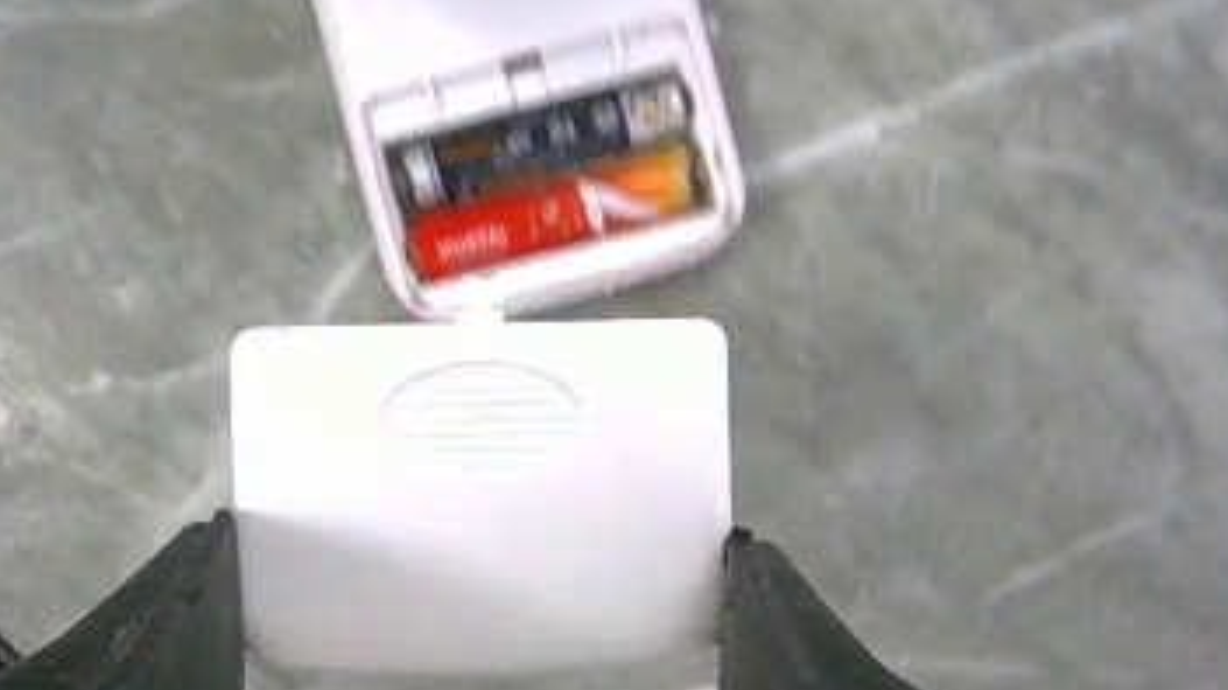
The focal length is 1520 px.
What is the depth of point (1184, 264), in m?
0.241
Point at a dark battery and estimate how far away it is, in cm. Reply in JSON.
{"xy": [512, 152], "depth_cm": 22.1}
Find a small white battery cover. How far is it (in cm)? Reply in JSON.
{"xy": [481, 467], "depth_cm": 15.0}
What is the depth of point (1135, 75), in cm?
23.8
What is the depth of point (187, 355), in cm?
23.6
